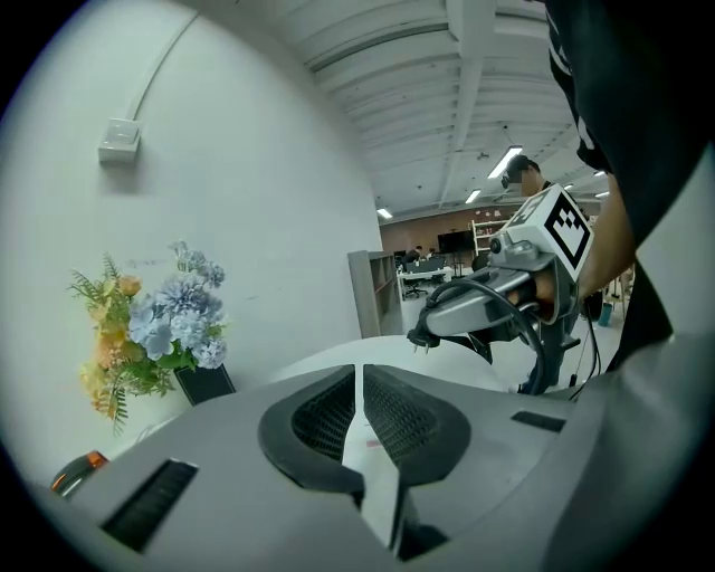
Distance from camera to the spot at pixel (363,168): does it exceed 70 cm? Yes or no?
Yes
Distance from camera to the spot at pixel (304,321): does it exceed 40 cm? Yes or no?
Yes
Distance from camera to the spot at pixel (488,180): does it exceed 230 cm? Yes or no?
Yes
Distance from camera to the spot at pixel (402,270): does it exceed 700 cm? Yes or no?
No
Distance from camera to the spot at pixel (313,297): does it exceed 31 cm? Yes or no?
Yes
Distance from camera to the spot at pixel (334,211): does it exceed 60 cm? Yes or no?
Yes
